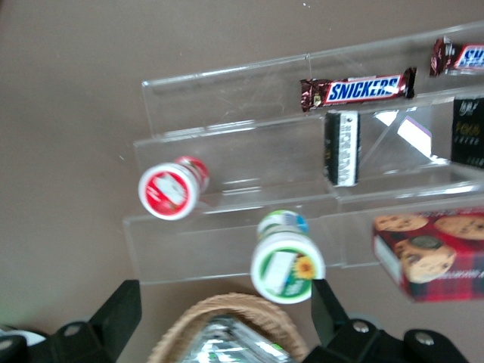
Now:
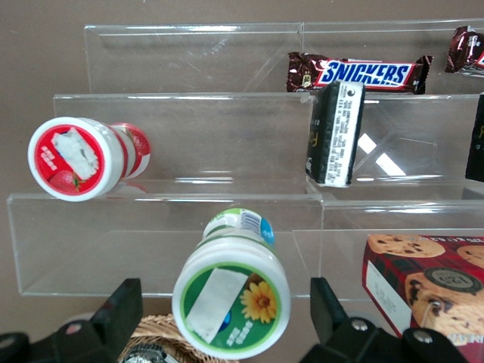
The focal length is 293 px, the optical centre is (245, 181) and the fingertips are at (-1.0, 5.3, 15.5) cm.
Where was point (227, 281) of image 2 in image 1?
[282, 258]
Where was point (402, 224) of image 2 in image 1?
[401, 204]
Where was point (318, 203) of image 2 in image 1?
[335, 200]
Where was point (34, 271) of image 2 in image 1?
[147, 267]
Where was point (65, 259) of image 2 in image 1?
[166, 257]
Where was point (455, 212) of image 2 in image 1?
[441, 193]
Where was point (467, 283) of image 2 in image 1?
[433, 243]
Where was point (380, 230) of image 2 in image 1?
[384, 209]
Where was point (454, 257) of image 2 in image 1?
[430, 228]
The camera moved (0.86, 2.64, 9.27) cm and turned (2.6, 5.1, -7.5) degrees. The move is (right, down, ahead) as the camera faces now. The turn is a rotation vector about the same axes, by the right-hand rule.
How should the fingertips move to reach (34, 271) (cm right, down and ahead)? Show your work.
Match in image 1: (147, 267)
Lens distortion: small
Without the rotation = (147, 267) rotated by (-2.6, -5.1, 7.5) degrees = (103, 269)
Disparity in x = 103 - 34 = 69 px
Pixels from centre = 103 - 245 = -142 px
Depth = (focal length · move right - pixels from centre · move ahead) / disparity = (293 · 0.86 - (-142) · 9.27) / 69 = (251.98 - (-1316.34)) / 69 = 1568.32 / 69 = 22.7 cm
Right of the camera ≈ -16.6 cm
Down from the camera ≈ 7.1 cm
From the fingertips = (right, down, depth) - fingertips = (-16.6, 7.1, 22.7) - (-1.0, 5.3, 15.5) = (-15.6, 1.8, 7.2) cm
Between the fingers? no
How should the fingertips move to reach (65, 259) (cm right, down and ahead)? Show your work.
Match in image 1: (166, 257)
Lens distortion: small
Without the rotation = (166, 257) rotated by (-2.6, -5.1, 7.5) degrees = (125, 261)
Disparity in x = 125 - 65 = 60 px
Pixels from centre = 125 - 245 = -120 px
Depth = (focal length · move right - pixels from centre · move ahead) / disparity = (293 · 0.86 - (-120) · 9.27) / 60 = (251.98 - (-1112.4)) / 60 = 1364.38 / 60 = 22.7 cm
Right of the camera ≈ -14.2 cm
Down from the camera ≈ 6.1 cm
From the fingertips = (right, down, depth) - fingertips = (-14.2, 6.1, 22.7) - (-1.0, 5.3, 15.5) = (-13.2, 0.8, 7.2) cm
Between the fingers? no
